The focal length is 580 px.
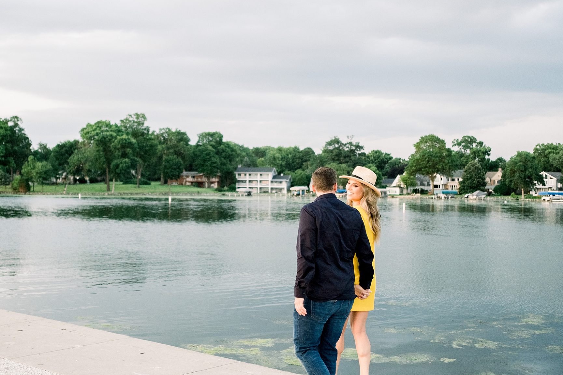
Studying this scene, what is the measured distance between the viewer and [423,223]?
4672cm

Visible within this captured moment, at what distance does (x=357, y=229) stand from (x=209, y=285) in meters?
11.0

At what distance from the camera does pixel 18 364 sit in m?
5.72

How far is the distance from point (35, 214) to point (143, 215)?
8.53 meters

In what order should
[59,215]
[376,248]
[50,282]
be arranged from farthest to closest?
[59,215], [376,248], [50,282]

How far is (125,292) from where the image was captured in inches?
544

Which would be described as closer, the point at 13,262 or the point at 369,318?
the point at 369,318

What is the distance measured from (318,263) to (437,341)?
626 cm

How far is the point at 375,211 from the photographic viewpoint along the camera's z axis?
543 cm

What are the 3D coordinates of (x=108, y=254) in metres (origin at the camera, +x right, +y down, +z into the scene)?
(-6.46, 2.50, 21.39)

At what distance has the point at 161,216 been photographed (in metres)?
46.1

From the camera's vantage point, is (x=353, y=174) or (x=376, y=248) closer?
(x=353, y=174)

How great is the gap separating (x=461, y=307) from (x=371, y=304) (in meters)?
8.81

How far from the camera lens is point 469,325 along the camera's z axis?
452 inches

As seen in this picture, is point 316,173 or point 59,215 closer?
point 316,173

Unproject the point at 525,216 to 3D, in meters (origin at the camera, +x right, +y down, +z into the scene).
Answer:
(23.49, 2.82, 57.94)

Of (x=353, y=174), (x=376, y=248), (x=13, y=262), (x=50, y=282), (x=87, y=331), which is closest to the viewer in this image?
(x=353, y=174)

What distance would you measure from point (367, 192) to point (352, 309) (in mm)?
1070

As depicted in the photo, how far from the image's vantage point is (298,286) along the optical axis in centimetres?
460

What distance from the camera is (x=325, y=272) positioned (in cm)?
461

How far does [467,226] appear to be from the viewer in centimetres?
4263

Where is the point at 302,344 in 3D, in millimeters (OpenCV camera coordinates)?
(159, 1251, 4682)

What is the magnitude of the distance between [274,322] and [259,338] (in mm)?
1366
